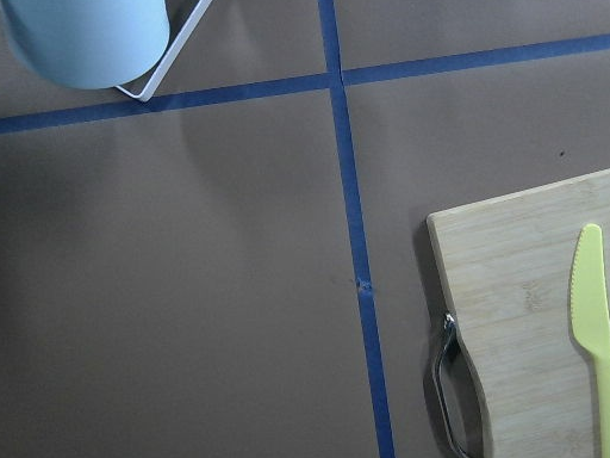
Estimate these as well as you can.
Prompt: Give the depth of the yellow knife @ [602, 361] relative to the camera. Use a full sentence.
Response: The yellow knife @ [602, 361] appears at a camera distance of 34 cm.

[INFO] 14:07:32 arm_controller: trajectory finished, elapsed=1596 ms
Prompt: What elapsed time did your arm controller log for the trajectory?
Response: 1596 ms

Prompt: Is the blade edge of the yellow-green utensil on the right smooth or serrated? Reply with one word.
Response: Serrated

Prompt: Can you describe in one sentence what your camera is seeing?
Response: A light wooden board with a metal handle and a yellow-green knife lying on it sits on a dark grey surface crossed by blue lines, with a rounded light blue object and a white bar at the top left.

